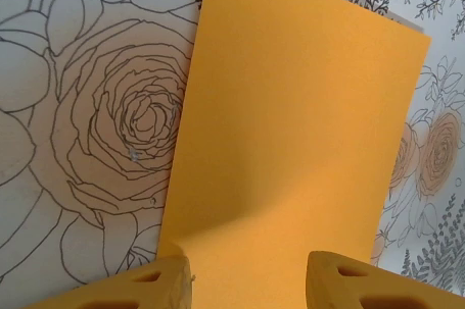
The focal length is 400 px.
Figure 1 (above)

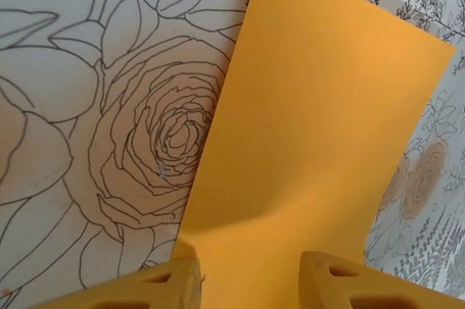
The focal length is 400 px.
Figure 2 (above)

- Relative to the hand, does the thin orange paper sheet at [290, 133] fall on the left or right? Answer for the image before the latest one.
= right
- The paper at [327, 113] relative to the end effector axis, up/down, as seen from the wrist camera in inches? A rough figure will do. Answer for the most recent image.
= 1 up
